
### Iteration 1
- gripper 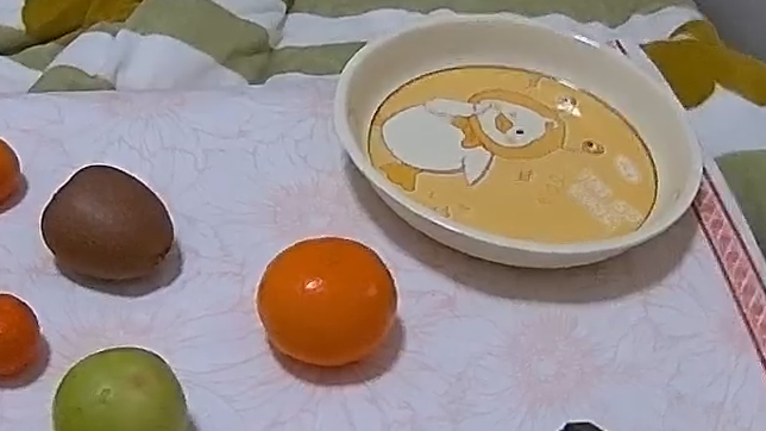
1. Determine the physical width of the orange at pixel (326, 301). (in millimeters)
About 59mm.

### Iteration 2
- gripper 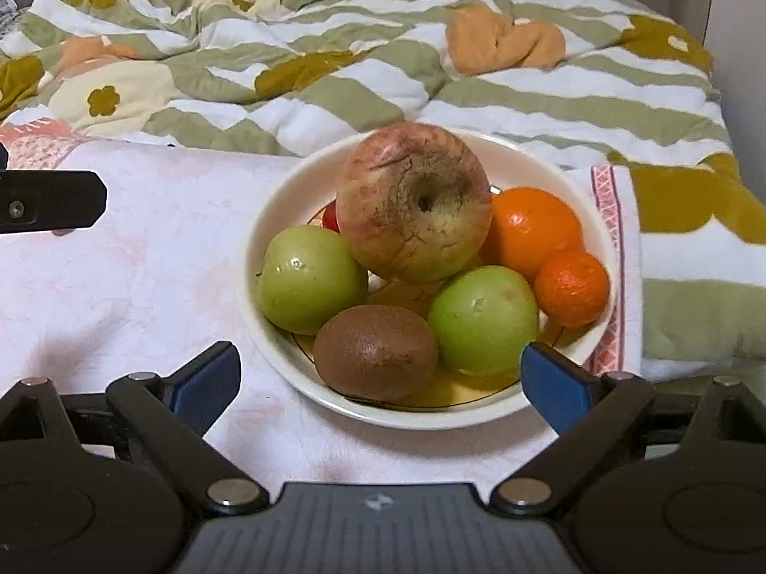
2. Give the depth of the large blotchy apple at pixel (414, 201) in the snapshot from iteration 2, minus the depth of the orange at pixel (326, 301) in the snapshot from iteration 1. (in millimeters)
-159mm.
